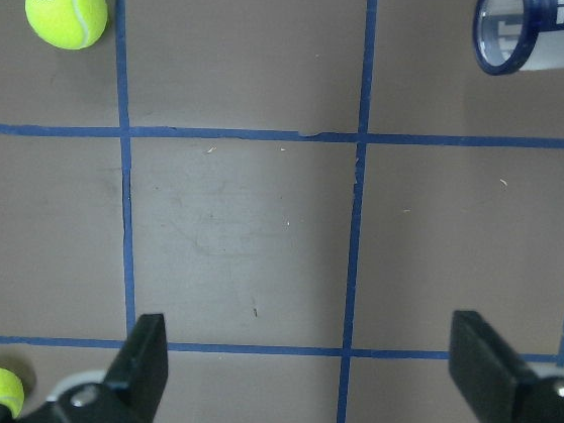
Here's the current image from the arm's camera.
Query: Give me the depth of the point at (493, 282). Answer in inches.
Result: roughly 20.1 in
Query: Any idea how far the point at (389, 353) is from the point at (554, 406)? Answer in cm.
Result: roughly 45.7 cm
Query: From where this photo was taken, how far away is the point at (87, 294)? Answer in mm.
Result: roughly 513 mm
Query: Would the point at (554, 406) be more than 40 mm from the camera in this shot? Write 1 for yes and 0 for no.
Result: 1
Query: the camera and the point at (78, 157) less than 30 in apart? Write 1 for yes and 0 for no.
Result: 1
